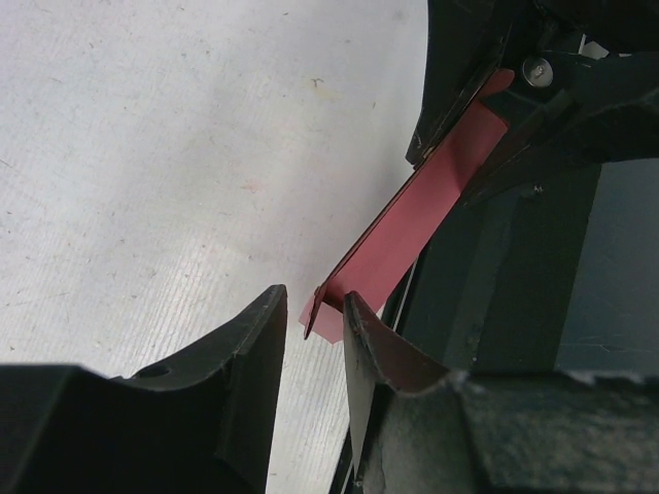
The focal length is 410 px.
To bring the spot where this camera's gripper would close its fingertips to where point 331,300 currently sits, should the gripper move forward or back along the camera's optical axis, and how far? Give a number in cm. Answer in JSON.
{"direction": "forward", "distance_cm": 2.0}

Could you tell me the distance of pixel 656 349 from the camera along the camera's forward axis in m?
0.346

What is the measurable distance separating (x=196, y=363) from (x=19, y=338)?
10.02 inches

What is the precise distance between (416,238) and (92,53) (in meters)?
0.275

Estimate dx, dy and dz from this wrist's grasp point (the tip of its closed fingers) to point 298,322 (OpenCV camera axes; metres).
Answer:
(-0.016, 0.034, 0.145)

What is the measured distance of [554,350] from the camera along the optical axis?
328 millimetres

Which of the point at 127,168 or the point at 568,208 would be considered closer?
the point at 127,168

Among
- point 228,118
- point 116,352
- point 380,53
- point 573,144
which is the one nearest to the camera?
point 573,144

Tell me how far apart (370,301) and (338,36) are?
248 millimetres

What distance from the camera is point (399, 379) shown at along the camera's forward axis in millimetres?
71

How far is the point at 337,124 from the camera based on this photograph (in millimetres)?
317

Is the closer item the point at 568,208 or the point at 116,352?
the point at 116,352

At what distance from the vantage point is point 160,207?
0.286 meters

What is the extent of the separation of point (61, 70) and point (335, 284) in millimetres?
266

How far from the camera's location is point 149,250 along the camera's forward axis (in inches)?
11.07

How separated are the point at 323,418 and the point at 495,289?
0.168m

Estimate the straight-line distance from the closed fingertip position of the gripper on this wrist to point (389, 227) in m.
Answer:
0.048

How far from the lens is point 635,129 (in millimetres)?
109

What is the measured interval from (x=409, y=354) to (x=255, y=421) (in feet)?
0.128

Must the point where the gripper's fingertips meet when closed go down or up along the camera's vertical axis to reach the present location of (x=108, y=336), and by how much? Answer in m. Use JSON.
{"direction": "down", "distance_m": 0.040}

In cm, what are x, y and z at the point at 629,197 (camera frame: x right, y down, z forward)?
(27.3, -4.9, 36.1)

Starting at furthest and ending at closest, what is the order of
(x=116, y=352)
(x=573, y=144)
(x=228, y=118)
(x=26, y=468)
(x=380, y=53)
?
(x=380, y=53)
(x=228, y=118)
(x=116, y=352)
(x=573, y=144)
(x=26, y=468)

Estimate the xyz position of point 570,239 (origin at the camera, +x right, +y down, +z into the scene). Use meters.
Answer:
(0.208, -0.011, 0.343)

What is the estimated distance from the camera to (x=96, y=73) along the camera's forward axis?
28.9 cm

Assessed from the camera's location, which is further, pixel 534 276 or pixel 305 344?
pixel 534 276

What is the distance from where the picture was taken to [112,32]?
0.294m

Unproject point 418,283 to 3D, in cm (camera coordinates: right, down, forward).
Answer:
(7.0, 2.5, 31.3)
